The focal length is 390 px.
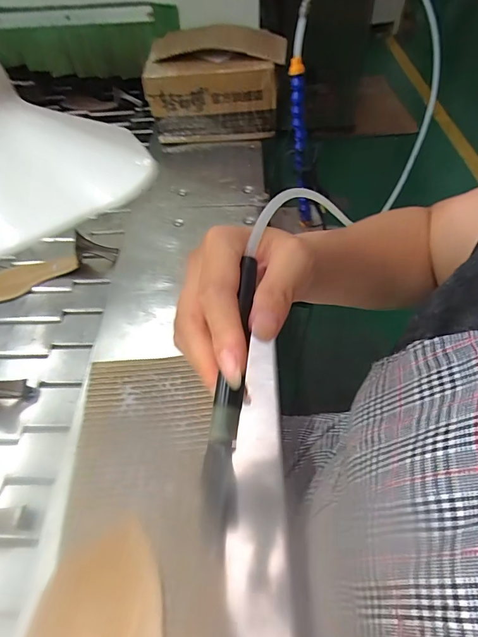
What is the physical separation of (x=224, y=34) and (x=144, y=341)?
597 mm

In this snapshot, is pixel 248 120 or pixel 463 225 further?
pixel 248 120

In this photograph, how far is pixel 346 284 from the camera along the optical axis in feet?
1.092

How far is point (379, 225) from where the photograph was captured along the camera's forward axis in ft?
1.167

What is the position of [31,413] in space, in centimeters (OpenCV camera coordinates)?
(-28.0, 12.9, 52.7)

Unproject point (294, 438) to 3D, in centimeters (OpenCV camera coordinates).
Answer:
(8.0, 17.1, 55.8)

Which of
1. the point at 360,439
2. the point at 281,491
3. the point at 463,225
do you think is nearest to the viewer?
the point at 360,439

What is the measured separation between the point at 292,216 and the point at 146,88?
0.384m

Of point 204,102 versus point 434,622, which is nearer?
point 434,622

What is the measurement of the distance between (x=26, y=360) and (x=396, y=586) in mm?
554

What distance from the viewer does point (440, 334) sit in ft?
0.802

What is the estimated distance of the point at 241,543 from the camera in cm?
47.9

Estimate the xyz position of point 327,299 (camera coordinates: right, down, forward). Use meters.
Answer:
(0.077, -0.016, 0.339)

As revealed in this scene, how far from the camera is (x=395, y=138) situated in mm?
2516

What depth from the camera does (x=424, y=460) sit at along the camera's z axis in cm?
21.1

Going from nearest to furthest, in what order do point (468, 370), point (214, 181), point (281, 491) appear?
point (468, 370) < point (281, 491) < point (214, 181)

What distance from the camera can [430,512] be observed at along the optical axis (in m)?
0.201

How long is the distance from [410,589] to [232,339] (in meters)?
0.154

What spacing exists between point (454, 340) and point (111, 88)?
111.0 cm

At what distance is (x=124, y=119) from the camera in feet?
3.424

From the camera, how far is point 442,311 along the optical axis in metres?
0.245

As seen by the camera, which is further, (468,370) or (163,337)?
(163,337)

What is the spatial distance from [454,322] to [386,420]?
75 mm
